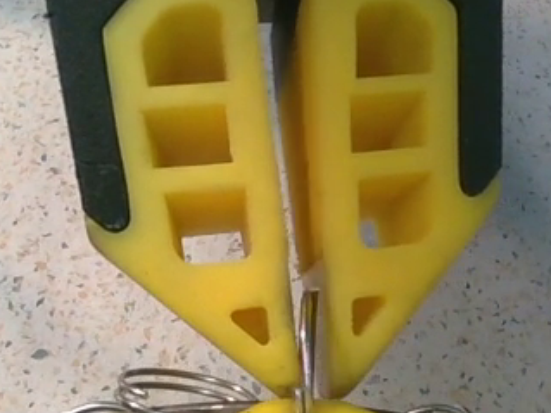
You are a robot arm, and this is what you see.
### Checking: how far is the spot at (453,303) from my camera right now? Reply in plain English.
I'd estimate 25.6 cm.

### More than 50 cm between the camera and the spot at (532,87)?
no

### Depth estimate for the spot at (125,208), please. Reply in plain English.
Close to 8.9 cm.

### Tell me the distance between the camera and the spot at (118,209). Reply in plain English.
8.8 cm or so.

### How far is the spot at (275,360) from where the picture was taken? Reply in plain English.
Around 9.4 cm.

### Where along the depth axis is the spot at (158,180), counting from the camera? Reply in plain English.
Estimated at 8.9 cm.

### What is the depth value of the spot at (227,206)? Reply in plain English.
It's roughly 9.4 cm from the lens.

